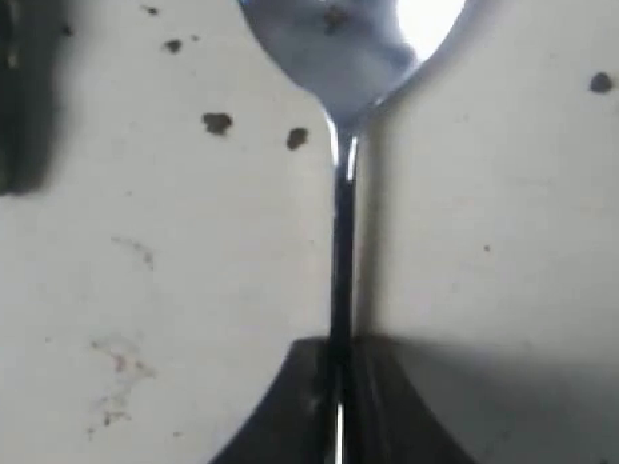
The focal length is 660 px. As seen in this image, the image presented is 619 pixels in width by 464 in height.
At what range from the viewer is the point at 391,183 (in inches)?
4.43

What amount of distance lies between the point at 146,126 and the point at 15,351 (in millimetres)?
49

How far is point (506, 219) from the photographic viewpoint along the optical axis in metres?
0.114

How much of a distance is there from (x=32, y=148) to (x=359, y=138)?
0.181 feet

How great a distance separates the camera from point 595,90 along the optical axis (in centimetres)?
10.7

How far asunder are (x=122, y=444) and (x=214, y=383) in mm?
22

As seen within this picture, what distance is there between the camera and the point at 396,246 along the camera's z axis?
11.5 centimetres

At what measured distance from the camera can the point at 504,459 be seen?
125 mm

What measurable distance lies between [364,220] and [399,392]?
0.032m

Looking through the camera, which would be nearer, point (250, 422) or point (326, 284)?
point (250, 422)

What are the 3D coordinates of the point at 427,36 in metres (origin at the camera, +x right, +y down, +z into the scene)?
(0.018, -0.030, 0.101)

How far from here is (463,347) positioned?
12.0cm

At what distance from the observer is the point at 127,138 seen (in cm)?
11.3

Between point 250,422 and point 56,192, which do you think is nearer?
point 250,422

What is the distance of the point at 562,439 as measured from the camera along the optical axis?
0.406ft

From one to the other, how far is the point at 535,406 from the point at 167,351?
0.069 m

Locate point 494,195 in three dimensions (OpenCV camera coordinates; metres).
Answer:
(0.032, -0.006, 0.112)

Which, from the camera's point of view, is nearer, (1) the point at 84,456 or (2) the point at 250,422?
(2) the point at 250,422

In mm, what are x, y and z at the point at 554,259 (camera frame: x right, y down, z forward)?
(43, 5, 115)

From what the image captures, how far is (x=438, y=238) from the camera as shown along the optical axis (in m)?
0.115

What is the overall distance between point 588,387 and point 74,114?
0.340 ft
